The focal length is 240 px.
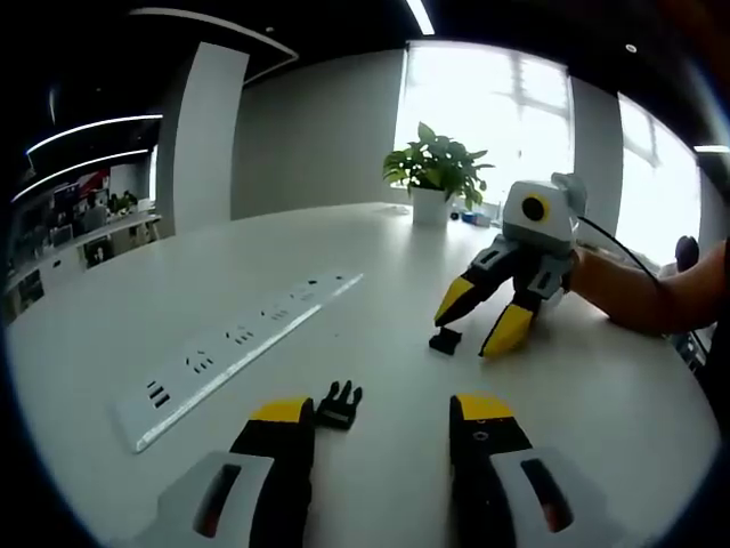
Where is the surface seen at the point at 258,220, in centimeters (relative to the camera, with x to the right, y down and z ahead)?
(-36.3, -20.4, 67.0)

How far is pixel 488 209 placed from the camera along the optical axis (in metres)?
1.47

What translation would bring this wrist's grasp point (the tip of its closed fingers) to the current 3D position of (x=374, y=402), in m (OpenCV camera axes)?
(0.002, 0.017, 0.006)

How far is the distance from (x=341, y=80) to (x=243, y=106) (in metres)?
1.58

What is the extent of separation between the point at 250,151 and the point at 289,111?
2.556 ft

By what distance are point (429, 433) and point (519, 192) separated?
201mm

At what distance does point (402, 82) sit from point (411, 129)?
21.70 inches

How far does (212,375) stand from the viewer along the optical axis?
0.13m

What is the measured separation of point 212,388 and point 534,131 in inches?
104.60

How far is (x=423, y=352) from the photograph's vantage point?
177 mm

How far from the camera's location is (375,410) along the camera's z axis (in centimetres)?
12.5

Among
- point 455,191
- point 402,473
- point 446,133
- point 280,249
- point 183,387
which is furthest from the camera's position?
point 446,133

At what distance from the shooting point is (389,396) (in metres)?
0.14

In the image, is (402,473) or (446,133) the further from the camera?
(446,133)

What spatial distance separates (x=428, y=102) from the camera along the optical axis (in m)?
1.85

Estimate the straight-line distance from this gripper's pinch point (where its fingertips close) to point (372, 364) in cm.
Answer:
3.7

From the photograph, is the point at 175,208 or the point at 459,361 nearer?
the point at 459,361

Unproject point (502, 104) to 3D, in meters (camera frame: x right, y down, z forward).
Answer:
(1.225, -1.753, 1.583)

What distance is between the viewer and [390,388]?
14.2 centimetres

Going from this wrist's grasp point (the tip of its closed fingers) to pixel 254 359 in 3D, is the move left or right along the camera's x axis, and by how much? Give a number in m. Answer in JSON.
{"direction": "left", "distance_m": 0.083}

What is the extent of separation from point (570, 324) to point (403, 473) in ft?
0.89

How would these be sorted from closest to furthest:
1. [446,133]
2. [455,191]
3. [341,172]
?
1. [455,191]
2. [446,133]
3. [341,172]

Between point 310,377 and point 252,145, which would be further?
point 252,145

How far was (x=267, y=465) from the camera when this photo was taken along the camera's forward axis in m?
0.05

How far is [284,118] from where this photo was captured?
225.5 cm

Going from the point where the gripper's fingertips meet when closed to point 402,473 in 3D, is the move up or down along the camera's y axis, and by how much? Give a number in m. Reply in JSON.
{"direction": "down", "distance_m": 0.037}

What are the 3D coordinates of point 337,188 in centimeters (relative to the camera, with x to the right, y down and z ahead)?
(-40.4, -103.5, 239.6)
